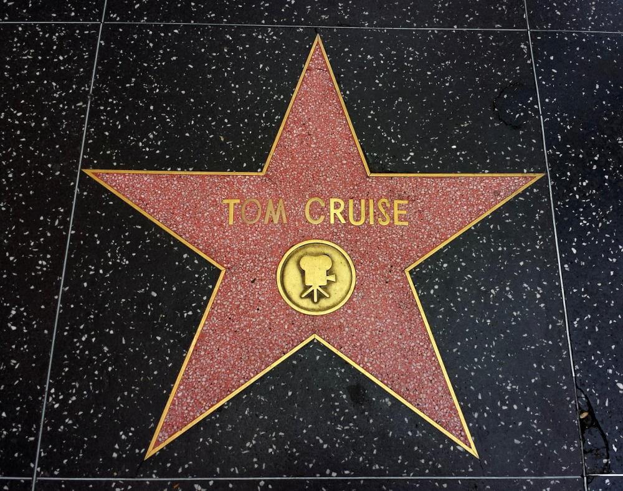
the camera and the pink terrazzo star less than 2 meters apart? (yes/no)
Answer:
Yes
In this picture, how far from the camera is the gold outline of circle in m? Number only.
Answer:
0.952
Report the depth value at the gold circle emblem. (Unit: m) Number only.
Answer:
0.961
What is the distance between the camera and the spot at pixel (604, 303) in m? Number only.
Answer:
0.981
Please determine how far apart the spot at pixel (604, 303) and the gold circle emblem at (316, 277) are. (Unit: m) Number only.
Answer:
0.562
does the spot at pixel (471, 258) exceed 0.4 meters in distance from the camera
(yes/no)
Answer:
Yes
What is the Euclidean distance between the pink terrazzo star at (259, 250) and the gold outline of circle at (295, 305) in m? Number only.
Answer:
0.126
